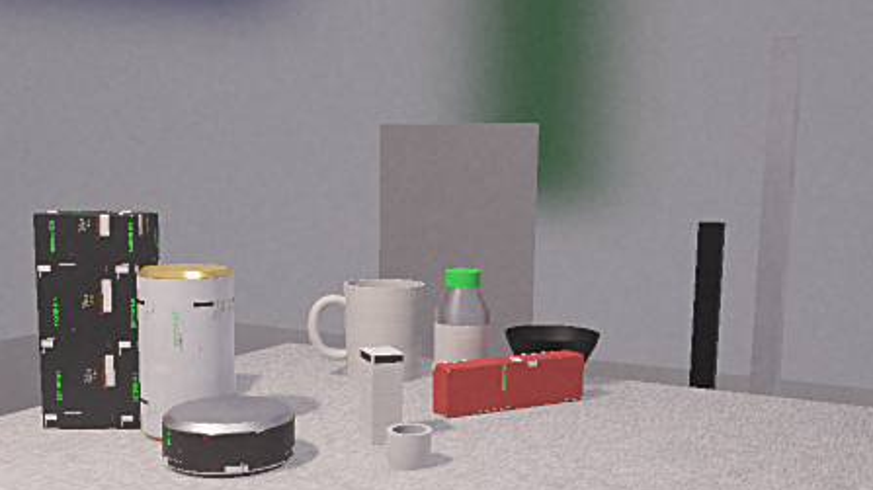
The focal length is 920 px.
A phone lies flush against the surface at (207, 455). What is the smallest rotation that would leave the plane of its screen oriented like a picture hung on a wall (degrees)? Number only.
0
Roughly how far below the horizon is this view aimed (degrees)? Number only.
4
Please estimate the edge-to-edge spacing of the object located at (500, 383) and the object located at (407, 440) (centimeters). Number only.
10.5
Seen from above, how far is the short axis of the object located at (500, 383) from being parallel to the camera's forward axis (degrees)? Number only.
29
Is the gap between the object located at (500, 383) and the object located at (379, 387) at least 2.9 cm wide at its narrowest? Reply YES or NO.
YES.
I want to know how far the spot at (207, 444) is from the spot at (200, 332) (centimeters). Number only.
10.1
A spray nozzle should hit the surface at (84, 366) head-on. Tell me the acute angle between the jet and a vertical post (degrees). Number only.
90
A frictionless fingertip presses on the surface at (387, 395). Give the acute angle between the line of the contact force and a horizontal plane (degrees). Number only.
0
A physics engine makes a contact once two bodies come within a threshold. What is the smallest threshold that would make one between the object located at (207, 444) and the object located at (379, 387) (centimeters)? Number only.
5.7
